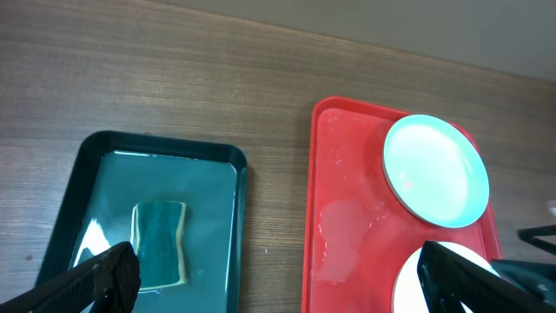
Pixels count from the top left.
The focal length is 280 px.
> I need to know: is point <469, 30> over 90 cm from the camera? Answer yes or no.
no
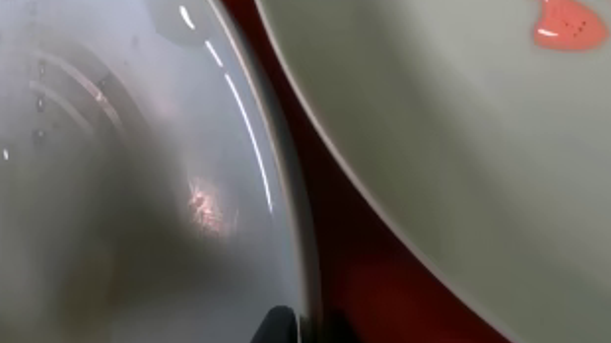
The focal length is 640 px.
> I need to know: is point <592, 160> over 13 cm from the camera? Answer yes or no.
no
